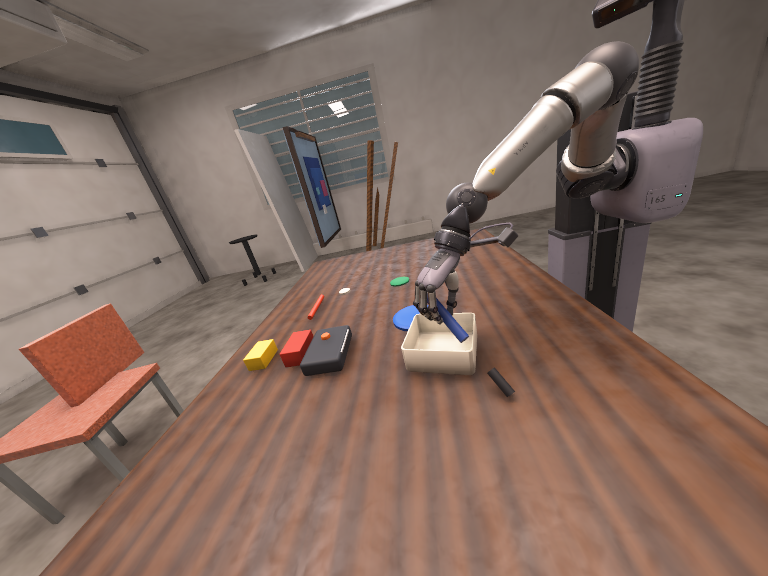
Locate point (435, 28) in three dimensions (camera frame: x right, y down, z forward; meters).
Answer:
(0.696, -3.508, 3.663)

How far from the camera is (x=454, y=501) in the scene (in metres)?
0.314

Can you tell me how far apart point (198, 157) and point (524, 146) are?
552.8cm

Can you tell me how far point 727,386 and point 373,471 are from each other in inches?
66.54

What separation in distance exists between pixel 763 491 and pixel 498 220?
470.1 centimetres

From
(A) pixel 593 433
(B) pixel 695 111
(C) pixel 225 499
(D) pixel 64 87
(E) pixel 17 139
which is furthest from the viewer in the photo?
(B) pixel 695 111

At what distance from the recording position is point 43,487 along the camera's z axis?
147.0 centimetres

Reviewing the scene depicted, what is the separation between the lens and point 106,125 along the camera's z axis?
12.568 feet

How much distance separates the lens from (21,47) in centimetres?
226.2

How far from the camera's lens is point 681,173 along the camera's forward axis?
2.051 ft

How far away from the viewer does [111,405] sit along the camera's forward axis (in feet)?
3.997

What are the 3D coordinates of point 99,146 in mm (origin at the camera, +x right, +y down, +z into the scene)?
(-3873, -1926, 3689)

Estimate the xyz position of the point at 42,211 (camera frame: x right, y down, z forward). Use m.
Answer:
(-3.766, -0.844, 2.988)

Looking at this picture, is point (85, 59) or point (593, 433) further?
point (85, 59)

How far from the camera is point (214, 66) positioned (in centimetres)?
389.7

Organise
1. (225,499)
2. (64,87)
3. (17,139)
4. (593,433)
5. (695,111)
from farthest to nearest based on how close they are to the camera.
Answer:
1. (695,111)
2. (64,87)
3. (17,139)
4. (225,499)
5. (593,433)

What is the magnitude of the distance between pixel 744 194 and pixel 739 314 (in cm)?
301.5

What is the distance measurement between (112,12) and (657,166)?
4.353m

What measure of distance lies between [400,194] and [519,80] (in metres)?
2.259

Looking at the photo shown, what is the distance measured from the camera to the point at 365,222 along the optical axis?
4.755m

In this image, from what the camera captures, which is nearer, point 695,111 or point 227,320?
point 227,320

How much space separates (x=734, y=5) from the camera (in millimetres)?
3443

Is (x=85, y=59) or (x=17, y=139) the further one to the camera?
(x=85, y=59)
